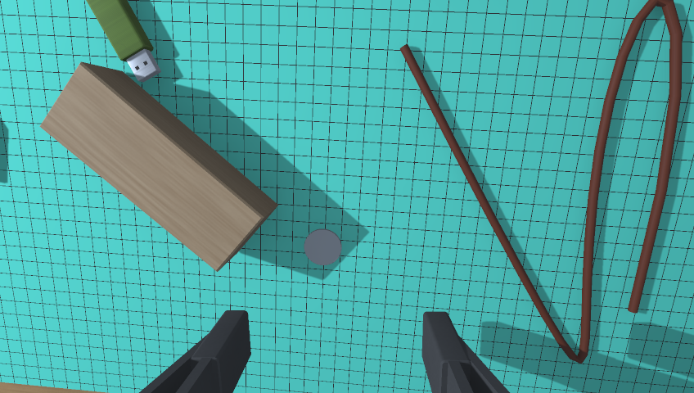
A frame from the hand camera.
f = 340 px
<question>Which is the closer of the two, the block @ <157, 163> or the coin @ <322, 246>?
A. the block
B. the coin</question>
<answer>A</answer>
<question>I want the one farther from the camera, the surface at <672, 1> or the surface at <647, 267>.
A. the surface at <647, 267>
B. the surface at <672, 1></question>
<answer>A</answer>
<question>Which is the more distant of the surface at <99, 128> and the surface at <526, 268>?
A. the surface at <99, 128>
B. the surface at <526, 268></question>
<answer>B</answer>
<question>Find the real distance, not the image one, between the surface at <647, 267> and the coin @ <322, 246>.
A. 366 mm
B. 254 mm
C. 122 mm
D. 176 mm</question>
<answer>D</answer>
